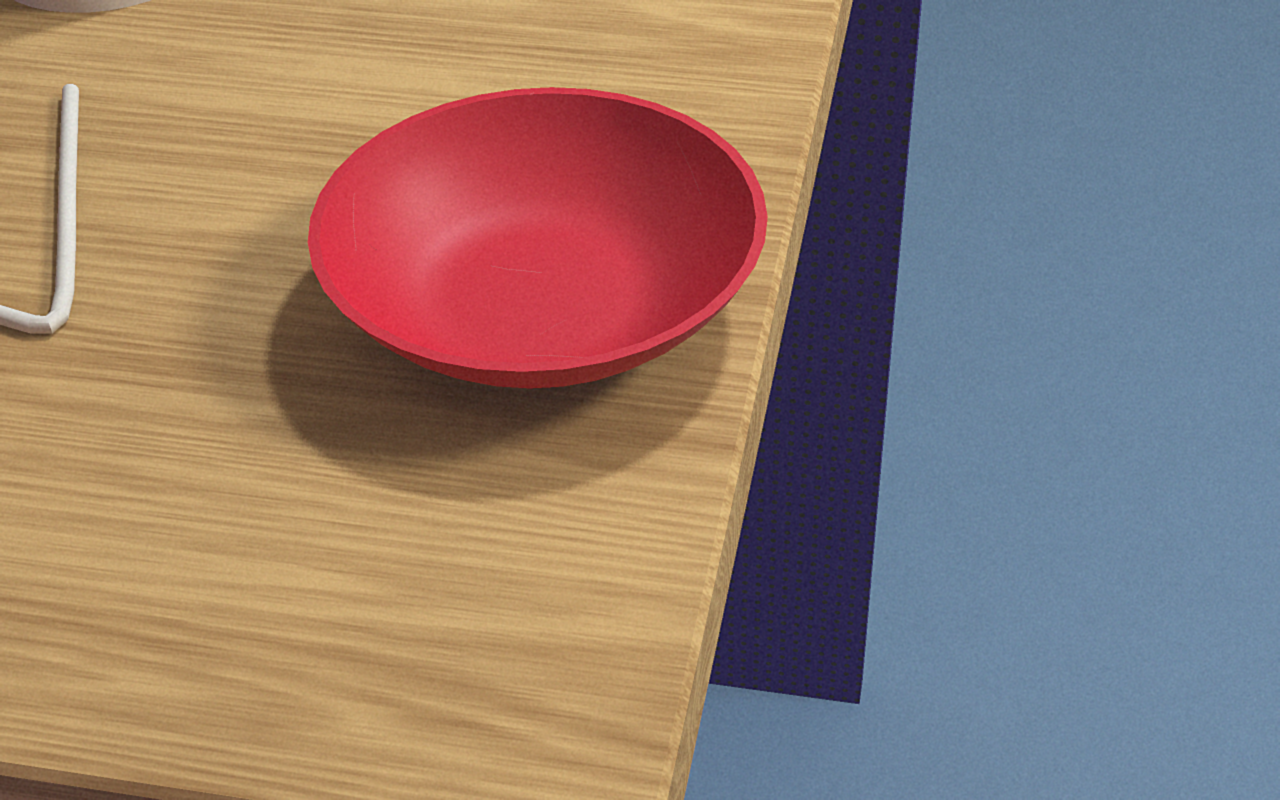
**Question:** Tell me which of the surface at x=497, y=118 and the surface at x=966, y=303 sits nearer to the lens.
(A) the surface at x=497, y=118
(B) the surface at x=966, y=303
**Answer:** A

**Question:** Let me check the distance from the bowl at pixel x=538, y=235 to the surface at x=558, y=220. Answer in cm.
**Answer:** 0.8 cm

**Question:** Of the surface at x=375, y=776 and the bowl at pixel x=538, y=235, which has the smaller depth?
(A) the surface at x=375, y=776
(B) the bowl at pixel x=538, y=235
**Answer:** A

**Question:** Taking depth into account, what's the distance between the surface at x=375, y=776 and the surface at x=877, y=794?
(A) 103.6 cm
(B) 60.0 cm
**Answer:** A

